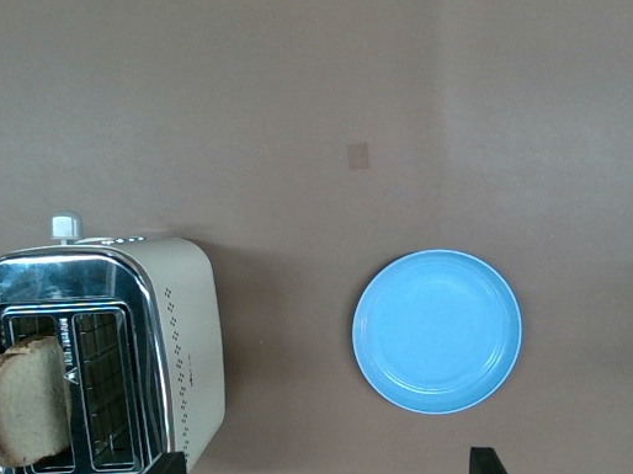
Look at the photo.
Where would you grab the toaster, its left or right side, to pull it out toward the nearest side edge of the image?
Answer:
Left
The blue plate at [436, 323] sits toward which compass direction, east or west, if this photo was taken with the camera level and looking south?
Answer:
West
